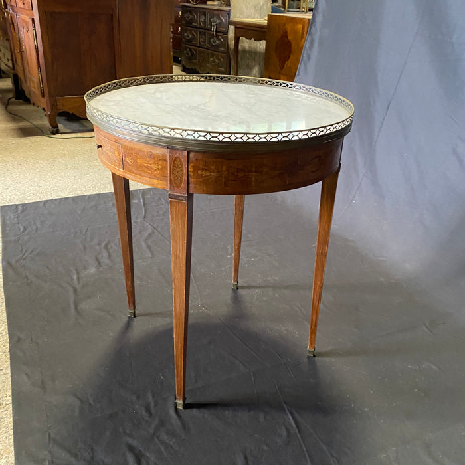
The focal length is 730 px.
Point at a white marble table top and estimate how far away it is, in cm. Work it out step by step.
Position in the image: (220, 109)
Edge pixels: (88, 107), (351, 113)
Apparent size = √((351 - 88)² + (113 - 107)²) = 263 px
Physical size ≈ 68.5 cm
Distance = focal length × physical size / apparent size = 730 × 68.5 / 263 = 190.1 cm
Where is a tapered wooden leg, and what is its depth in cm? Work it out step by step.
Position in the image: (181, 281)
Edge pixels: (179, 407), (181, 196)
Apparent size = √((181 - 179)² + (407 - 196)²) = 211 px
Physical size ≈ 52.6 cm
Distance = focal length × physical size / apparent size = 730 × 52.6 / 211 = 182.0 cm
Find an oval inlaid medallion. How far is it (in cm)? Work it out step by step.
Position in the image: (177, 173)
Edge pixels: (177, 157), (177, 188)
Apparent size = 188 - 157 = 31 px
Physical size ≈ 7.3 cm
Distance = focal length × physical size / apparent size = 730 × 7.3 / 31 = 171.9 cm
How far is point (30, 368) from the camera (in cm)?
206.2
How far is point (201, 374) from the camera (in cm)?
208.2
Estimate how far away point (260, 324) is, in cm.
231.8
